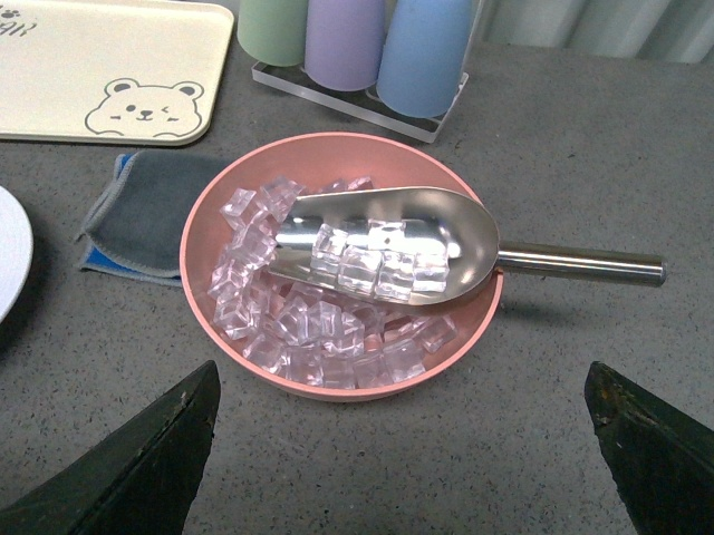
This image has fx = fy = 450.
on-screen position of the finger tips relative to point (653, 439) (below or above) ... above
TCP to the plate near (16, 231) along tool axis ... 226 millimetres
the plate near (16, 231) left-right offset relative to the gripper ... 266 millimetres to the left
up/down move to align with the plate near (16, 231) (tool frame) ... 69 millimetres down
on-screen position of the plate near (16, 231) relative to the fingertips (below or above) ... above
